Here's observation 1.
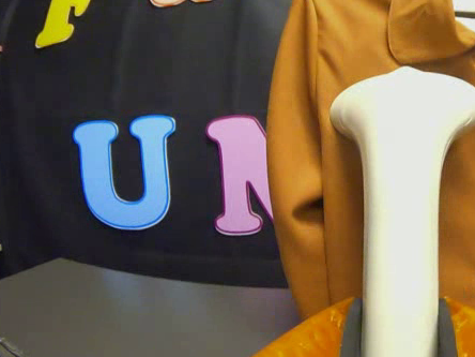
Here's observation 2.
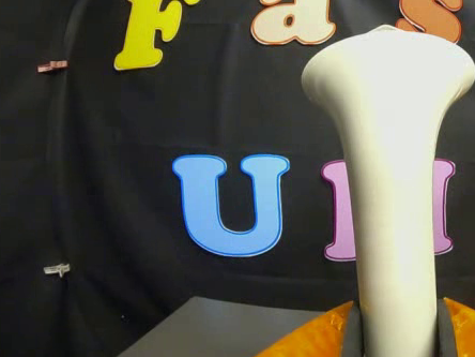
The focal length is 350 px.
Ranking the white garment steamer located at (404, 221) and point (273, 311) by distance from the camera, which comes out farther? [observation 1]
Point (273, 311).
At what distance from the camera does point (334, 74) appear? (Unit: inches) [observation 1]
Approx. 11.2 inches.
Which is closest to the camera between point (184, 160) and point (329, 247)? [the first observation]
Point (329, 247).
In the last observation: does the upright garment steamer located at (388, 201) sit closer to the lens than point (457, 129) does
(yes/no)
Yes.
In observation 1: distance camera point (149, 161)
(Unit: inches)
Approx. 35.9 inches.
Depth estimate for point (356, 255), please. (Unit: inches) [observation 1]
Approx. 10.6 inches.
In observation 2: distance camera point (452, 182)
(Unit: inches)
Approx. 32.4 inches.
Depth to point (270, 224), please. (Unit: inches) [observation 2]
Approx. 37.8 inches.
